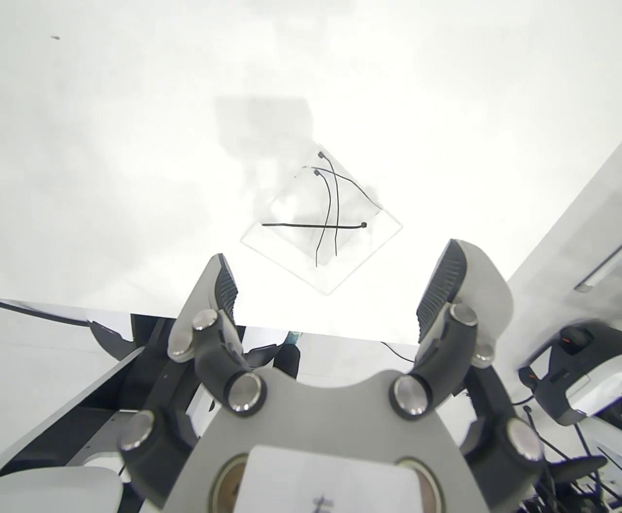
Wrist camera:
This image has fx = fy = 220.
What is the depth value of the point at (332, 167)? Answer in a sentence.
The depth at the point at (332, 167) is 18.7 centimetres.

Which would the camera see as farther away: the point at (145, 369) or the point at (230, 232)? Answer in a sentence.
Comparing the point at (145, 369) with the point at (230, 232), the object at greater depth is the point at (145, 369).

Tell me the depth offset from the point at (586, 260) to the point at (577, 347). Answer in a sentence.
With the point at (586, 260) set to zero depth, the point at (577, 347) sits at 25.0 centimetres.

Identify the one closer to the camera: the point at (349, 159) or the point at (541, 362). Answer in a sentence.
When the point at (349, 159) and the point at (541, 362) are compared by distance to the camera, the closer is the point at (349, 159).

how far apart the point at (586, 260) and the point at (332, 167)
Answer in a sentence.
The point at (332, 167) lies at a distance from the point at (586, 260) of about 177.5 centimetres.

